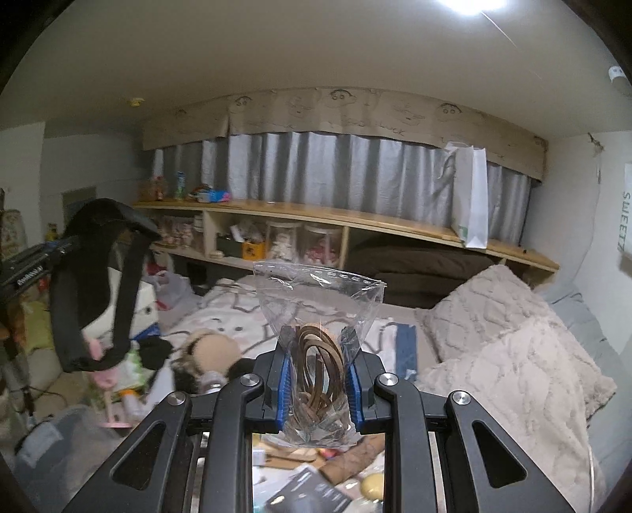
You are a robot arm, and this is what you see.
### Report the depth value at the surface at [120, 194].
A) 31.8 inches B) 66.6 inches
B)

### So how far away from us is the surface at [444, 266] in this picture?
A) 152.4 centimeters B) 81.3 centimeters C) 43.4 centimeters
B)

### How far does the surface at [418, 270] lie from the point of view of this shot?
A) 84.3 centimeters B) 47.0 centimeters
A)

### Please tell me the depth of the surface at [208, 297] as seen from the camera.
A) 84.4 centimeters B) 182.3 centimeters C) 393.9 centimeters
A)

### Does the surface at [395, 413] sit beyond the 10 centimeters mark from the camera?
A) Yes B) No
B)

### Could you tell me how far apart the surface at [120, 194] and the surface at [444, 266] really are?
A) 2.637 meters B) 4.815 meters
A)

